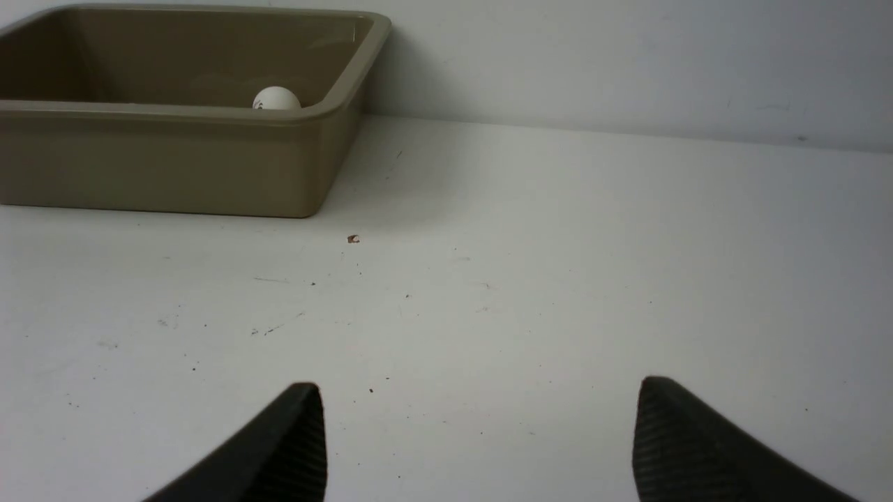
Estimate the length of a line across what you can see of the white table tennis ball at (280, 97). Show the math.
True size ~ 3.4 cm
Endpoints: (254, 97), (296, 97)
Apparent size = 296 - 254 = 42 px
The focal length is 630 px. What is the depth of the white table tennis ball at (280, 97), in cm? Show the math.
Depth = focal length * true size / apparent size = 630 * 3.4 / 42 = 51.0 cm
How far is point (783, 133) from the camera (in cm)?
55.0
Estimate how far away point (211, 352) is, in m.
0.340
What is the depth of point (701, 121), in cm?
55.6
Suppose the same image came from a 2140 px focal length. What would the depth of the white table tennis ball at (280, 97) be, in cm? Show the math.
Depth = focal length * true size / apparent size = 2140 * 3.4 / 42 = 173.2 cm
